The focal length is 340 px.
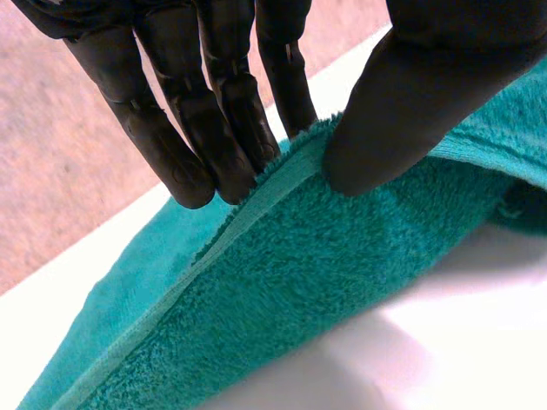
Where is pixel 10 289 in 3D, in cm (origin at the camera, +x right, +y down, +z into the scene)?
(-38.9, 12.6, 50.2)

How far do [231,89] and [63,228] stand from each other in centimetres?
50.4

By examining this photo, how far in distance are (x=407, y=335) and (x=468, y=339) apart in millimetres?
26

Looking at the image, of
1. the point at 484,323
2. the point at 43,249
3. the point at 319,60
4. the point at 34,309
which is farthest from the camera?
the point at 319,60

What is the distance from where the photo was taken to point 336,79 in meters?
0.621

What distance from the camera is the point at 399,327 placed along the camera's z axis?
165 mm

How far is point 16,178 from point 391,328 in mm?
540

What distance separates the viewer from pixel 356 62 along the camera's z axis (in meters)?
0.648

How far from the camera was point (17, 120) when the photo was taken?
47.2 cm

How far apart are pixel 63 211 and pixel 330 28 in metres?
0.616

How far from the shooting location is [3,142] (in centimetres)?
46.9

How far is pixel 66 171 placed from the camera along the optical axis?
515 mm

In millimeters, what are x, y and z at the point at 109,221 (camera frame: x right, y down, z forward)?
(-264, 27, 546)

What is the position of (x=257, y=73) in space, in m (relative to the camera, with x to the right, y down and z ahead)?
(-0.030, -0.250, 0.647)

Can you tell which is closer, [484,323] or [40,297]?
[484,323]

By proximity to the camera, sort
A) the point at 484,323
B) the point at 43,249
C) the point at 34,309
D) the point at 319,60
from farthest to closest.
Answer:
the point at 319,60 → the point at 43,249 → the point at 34,309 → the point at 484,323

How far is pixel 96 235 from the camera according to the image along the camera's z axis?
52.0 cm

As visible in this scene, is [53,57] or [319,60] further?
[319,60]

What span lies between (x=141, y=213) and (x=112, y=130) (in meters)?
0.143

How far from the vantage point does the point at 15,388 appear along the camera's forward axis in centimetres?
30.0

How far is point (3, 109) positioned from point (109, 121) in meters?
0.130

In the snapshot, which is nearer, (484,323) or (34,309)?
(484,323)

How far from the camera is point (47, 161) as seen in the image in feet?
1.638
